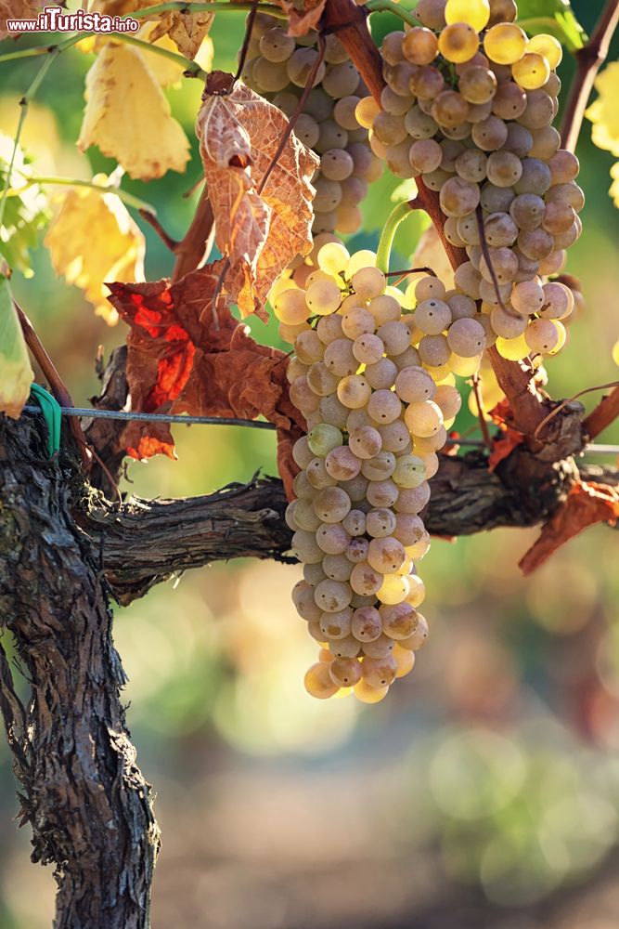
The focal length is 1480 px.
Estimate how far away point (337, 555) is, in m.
0.603
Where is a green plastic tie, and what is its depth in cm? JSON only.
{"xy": [49, 416], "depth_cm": 62.2}
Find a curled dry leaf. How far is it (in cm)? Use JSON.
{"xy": [238, 183], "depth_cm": 56.7}
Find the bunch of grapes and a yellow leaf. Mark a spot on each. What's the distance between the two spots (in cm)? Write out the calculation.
Bunch of grapes: at (362, 465), depth ≈ 60.1 cm
Yellow leaf: at (96, 244), depth ≈ 78.3 cm
Gap in the image plane ≈ 17.8 cm
Depth gap = 78.3 - 60.1 = 18.2 cm
Total distance = √(gap in the image plane² + depth gap²) = √(17.8² + 18.2²) = 25.5 cm
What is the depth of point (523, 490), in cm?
75.1
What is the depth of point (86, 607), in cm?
61.4
